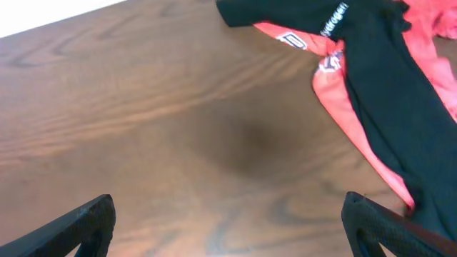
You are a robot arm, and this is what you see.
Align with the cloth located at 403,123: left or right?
Right.
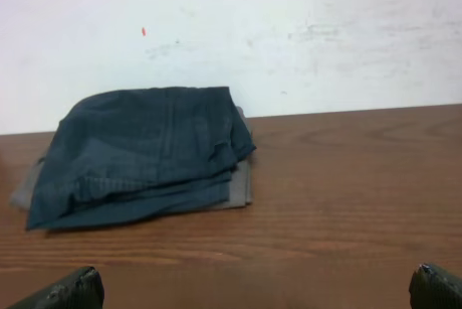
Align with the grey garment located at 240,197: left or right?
Left.
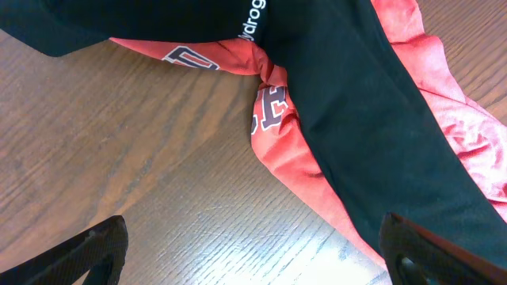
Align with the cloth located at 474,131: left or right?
Right.
